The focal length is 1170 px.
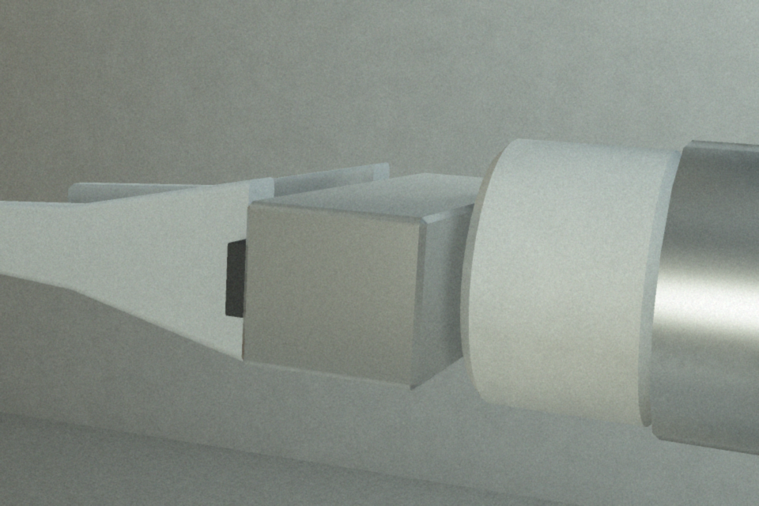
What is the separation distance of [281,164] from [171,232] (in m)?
2.414

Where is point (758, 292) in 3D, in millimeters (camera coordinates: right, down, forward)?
(77, 8, 240)

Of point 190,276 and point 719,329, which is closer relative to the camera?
point 719,329

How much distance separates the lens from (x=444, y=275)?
255mm

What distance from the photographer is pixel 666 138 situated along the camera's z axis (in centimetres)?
237.2

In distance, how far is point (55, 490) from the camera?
2594mm

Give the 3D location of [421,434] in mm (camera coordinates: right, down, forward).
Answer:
(96, 414, 2679)

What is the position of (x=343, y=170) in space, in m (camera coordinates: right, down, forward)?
(-0.010, -0.024, 0.343)

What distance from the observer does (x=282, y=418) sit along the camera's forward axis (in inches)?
110.13

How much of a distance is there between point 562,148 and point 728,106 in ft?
7.082

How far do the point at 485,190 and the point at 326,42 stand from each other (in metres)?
2.365

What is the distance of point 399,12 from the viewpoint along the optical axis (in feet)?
8.256

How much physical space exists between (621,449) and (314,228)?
7.793ft

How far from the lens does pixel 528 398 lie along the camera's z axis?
0.275m

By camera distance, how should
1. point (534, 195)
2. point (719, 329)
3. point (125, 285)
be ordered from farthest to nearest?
point (125, 285) > point (534, 195) > point (719, 329)

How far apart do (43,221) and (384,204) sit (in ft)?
0.301

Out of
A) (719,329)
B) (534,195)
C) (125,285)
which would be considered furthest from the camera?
(125,285)

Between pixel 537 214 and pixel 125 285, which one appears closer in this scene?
pixel 537 214

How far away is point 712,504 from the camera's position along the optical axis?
8.124 ft

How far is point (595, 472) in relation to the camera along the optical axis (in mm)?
2552

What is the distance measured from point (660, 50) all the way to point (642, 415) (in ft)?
7.164

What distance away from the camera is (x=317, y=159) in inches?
104.12
